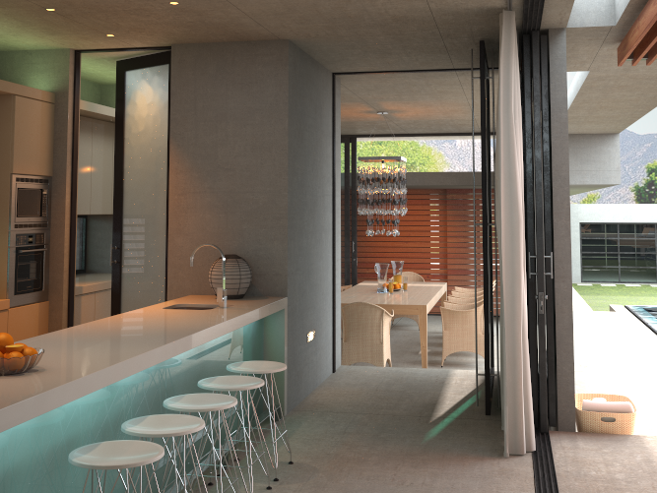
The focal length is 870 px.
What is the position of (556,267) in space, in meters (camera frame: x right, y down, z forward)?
(1.68, 0.15, 6.50)

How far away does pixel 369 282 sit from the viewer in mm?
13458

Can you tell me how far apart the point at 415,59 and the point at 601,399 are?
3.97m

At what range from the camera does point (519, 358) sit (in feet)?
19.1

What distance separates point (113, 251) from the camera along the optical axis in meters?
7.88

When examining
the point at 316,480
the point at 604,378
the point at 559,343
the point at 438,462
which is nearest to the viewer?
the point at 316,480

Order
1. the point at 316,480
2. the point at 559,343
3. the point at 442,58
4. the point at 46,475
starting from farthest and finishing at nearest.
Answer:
the point at 442,58 > the point at 559,343 > the point at 316,480 > the point at 46,475

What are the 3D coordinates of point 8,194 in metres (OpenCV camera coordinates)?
(-2.48, -0.40, 6.74)

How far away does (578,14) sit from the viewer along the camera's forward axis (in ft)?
20.9

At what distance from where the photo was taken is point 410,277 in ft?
47.2

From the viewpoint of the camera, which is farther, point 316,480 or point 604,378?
point 604,378

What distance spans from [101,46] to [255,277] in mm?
2339

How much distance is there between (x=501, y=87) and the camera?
5.76 m

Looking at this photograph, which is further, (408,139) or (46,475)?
(408,139)

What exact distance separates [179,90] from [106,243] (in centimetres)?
295

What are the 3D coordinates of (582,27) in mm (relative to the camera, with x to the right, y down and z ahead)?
(1909, -1640, 6380)

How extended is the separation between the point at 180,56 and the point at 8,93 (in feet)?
4.52

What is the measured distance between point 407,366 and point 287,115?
4.73 meters

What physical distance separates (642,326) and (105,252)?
916 centimetres

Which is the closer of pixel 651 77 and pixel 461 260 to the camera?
pixel 651 77

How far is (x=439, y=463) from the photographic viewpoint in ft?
18.6

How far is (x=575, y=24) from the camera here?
6388mm

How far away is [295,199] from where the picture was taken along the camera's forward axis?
23.5 feet
